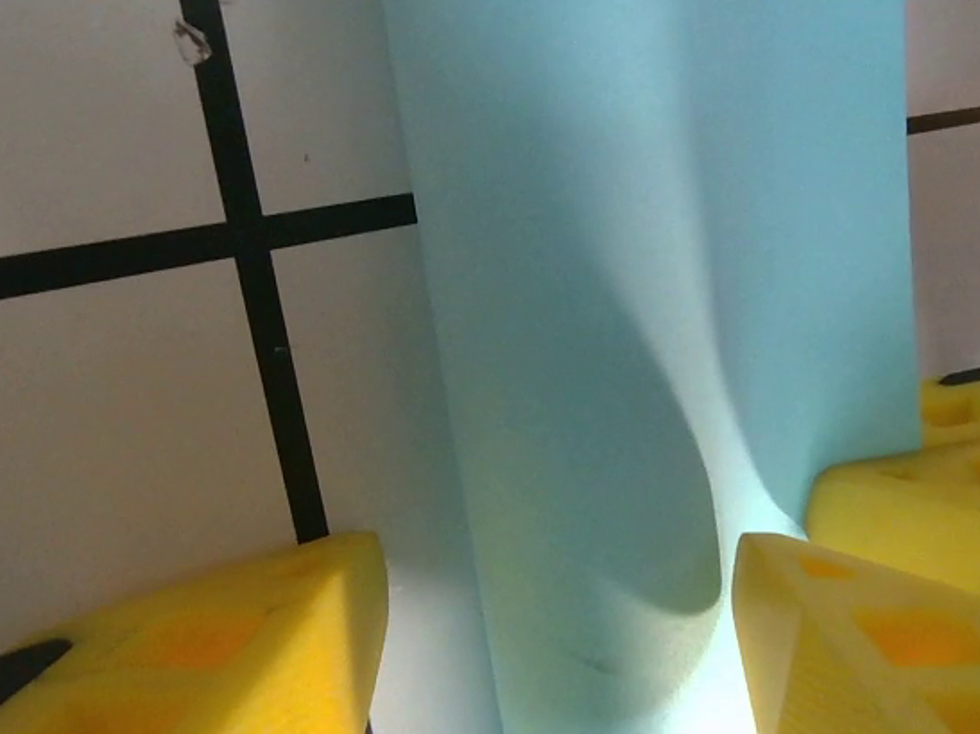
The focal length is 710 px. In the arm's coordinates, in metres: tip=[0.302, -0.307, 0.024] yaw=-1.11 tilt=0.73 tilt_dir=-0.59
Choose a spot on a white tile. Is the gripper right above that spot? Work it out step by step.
White tile: at (128, 473)
Spot straight below the gripper: (534, 553)
Error right in the picture ≈ -0.047 m
Error up in the picture ≈ 0.019 m
Picture right, in the arm's axes = (cos(yaw), sin(yaw)) = (cos(-1.11), sin(-1.11)) = (0.445, -0.896)
Picture up, in the arm's axes = (-sin(yaw), cos(yaw)) = (0.896, 0.445)
Move = error right × picture right + error up × picture up = -0.047 × (0.445, -0.896) + 0.019 × (0.896, 0.445) = (-0.004, 0.051) m
Goal = tip + move = (0.302, -0.307) + (-0.004, 0.051) = (0.298, -0.256) m
Distance to move = √((-0.004)² + 0.051²) = 0.051 m
Lined up (within 0.02 m)? 0.051 ≥ 0.02, so no
